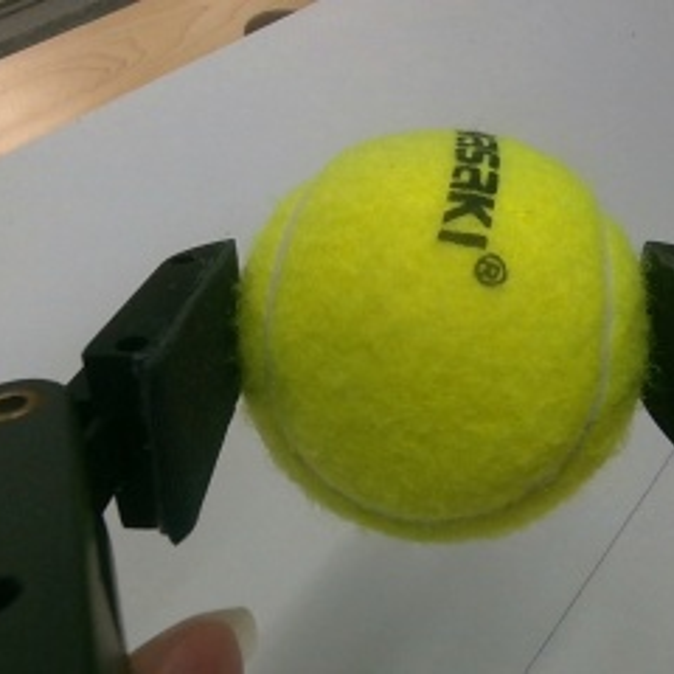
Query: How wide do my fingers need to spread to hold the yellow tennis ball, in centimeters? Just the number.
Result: 6.6
